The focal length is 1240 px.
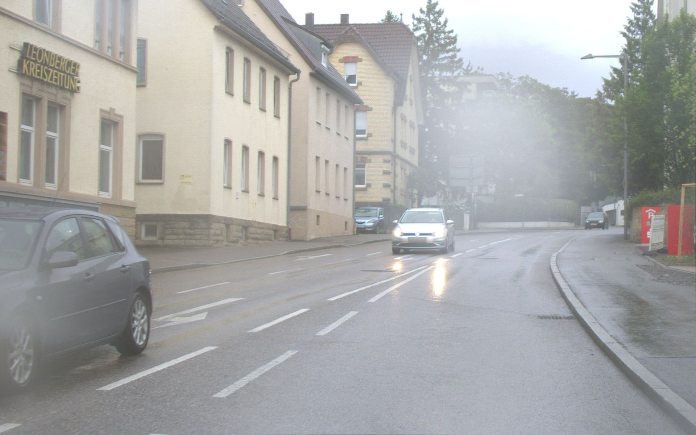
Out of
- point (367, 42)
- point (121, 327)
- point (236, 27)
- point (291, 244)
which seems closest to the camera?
point (121, 327)

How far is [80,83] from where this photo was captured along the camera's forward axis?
28.2 metres

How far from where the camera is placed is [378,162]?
7447cm

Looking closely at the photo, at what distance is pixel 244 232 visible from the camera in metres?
41.4

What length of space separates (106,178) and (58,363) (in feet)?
64.4

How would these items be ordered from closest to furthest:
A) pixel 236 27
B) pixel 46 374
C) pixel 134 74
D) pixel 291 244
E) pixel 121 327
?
pixel 46 374 → pixel 121 327 → pixel 134 74 → pixel 236 27 → pixel 291 244

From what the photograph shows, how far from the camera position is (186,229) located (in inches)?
1547

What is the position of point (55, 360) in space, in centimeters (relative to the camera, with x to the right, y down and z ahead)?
(-231, 117, 989)

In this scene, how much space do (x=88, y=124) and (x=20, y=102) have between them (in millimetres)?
3462

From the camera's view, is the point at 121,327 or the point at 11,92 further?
the point at 11,92

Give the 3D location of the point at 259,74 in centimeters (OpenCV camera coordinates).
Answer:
(-303, -483, 4359)

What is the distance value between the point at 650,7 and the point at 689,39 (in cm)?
1512

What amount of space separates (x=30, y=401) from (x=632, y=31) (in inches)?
2248

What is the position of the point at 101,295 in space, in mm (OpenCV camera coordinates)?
(-2157, 723, 10984)

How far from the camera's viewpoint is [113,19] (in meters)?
30.6

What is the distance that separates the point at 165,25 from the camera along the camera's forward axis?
3974cm

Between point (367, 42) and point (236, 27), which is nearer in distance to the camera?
point (236, 27)

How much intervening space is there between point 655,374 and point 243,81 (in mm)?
31878

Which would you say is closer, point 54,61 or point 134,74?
point 54,61

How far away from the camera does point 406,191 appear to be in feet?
249

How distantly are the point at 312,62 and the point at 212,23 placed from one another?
1352cm

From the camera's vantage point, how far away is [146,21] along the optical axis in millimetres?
32578

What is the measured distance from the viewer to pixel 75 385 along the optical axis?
33.6ft
